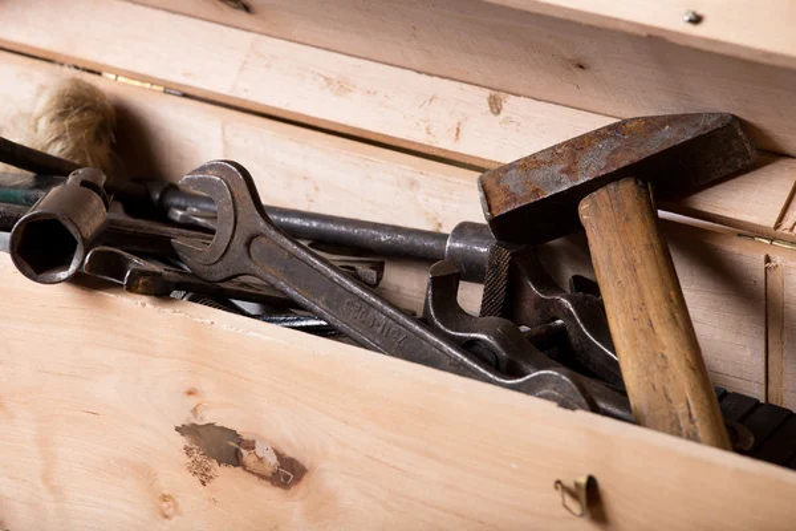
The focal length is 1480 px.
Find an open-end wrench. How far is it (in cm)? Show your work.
Pixel: (315, 278)
Opposite edges: (182, 182), (535, 392)
Size in the image = sqrt((535 - 182)^2 + (392 - 182)^2) = 411 px
Real size ≈ 17.9 cm
Distance = focal length * real size / size in the image = 1480 * 17.9 / 411 = 64.5 cm
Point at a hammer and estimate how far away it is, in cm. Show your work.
Pixel: (630, 246)
Opposite edges: (598, 129), (686, 437)
Size in the image = sqrt((686 - 598)^2 + (437 - 129)^2) = 320 px
Real size ≈ 13.8 cm
Distance = focal length * real size / size in the image = 1480 * 13.8 / 320 = 63.8 cm
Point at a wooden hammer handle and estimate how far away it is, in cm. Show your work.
Pixel: (650, 316)
Opposite edges: (605, 186), (690, 438)
Size in the image = sqrt((690 - 605)^2 + (438 - 186)^2) = 266 px
Real size ≈ 10.8 cm
Distance = focal length * real size / size in the image = 1480 * 10.8 / 266 = 60.1 cm
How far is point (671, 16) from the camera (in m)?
0.57
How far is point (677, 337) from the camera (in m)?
0.59
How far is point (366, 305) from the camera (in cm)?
63.1
